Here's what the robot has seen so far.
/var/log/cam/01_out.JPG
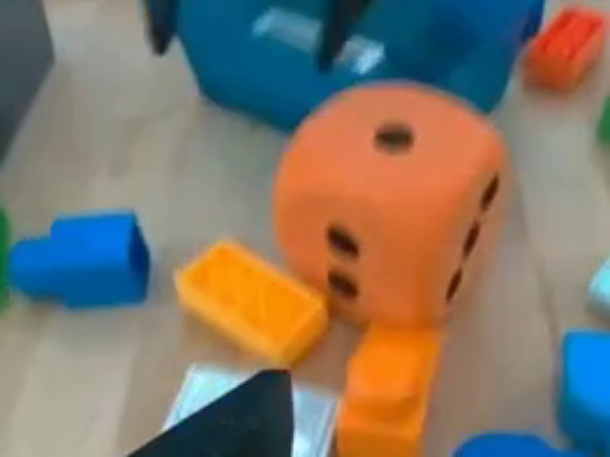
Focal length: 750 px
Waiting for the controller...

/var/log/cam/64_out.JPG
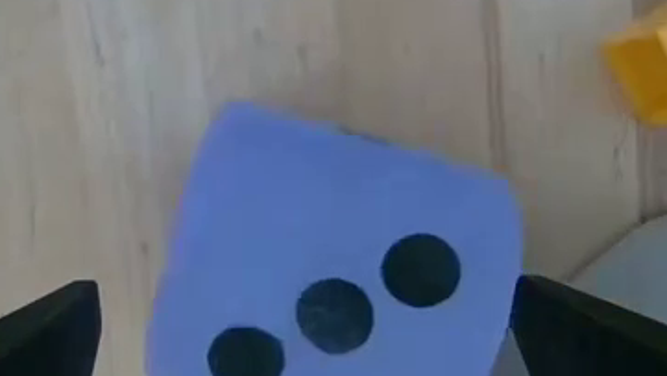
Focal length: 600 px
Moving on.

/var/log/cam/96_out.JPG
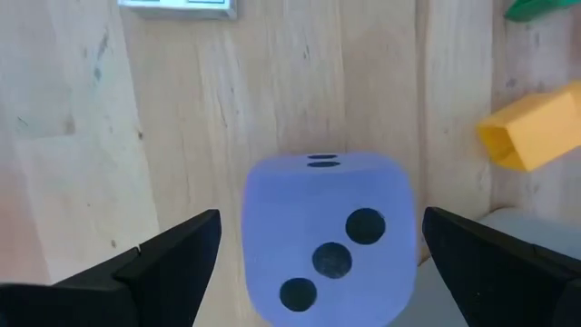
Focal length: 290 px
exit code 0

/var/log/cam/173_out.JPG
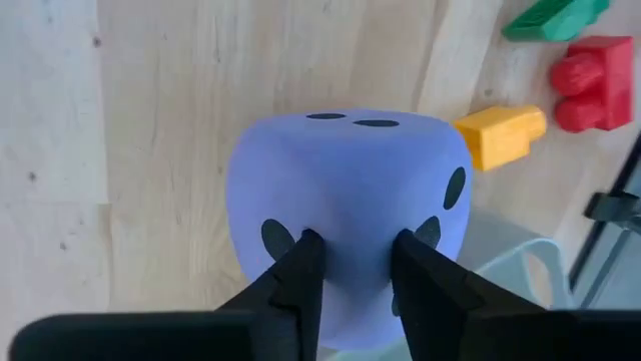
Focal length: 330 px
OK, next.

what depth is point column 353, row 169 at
9.8cm

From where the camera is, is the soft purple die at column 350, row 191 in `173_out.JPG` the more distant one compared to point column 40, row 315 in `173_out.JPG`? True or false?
false

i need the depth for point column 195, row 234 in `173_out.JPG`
22.1cm

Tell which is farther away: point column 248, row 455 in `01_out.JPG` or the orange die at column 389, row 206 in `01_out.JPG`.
the orange die at column 389, row 206 in `01_out.JPG`

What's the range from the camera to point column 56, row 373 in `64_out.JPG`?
8.3cm

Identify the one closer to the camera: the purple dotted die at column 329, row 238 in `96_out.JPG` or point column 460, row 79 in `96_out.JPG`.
the purple dotted die at column 329, row 238 in `96_out.JPG`

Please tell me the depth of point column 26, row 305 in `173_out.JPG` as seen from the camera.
21.0cm

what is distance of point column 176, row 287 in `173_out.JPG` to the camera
23.4cm

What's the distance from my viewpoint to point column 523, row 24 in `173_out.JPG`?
21.1cm

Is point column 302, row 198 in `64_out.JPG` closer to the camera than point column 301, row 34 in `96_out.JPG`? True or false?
true

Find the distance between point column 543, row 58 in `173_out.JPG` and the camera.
23.8cm

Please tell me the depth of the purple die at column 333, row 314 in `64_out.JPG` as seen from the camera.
13.1cm

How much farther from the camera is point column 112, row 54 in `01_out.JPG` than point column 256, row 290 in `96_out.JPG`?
39.0cm

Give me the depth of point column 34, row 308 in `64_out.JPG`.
8.7cm

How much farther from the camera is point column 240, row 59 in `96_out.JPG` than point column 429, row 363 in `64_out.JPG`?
5.7cm

